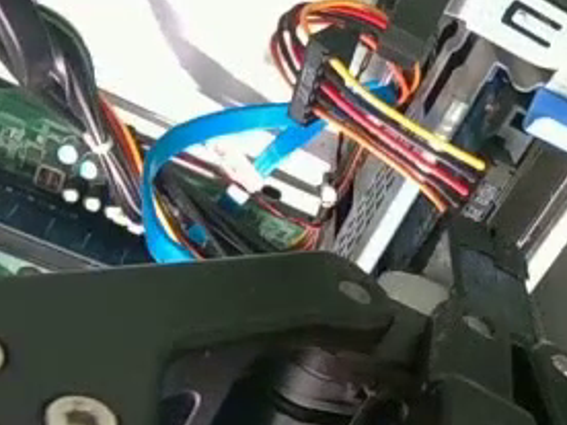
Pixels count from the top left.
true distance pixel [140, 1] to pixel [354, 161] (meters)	0.12
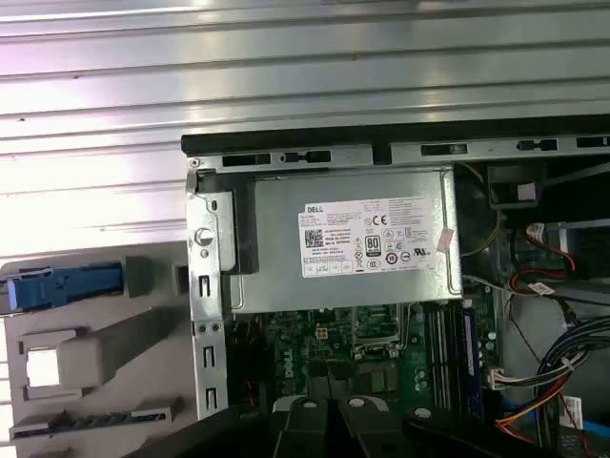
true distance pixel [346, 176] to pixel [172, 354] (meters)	0.26
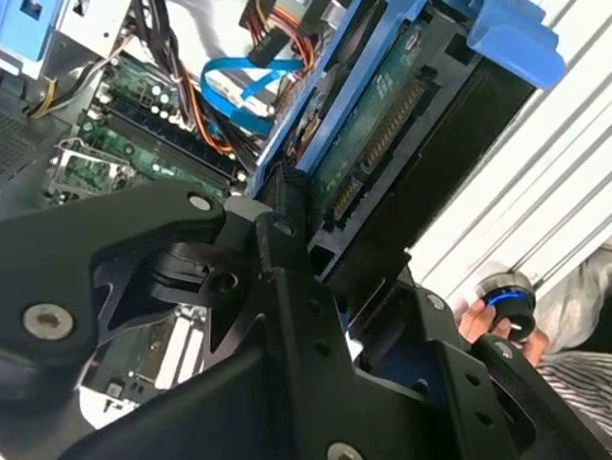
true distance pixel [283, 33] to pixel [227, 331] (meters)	0.22
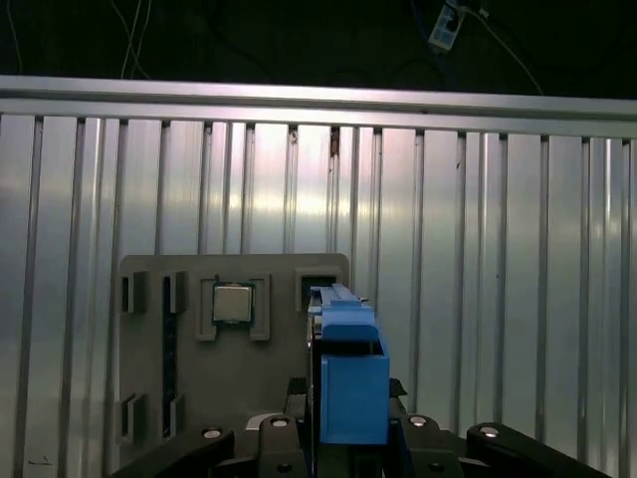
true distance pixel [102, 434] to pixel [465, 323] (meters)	0.35
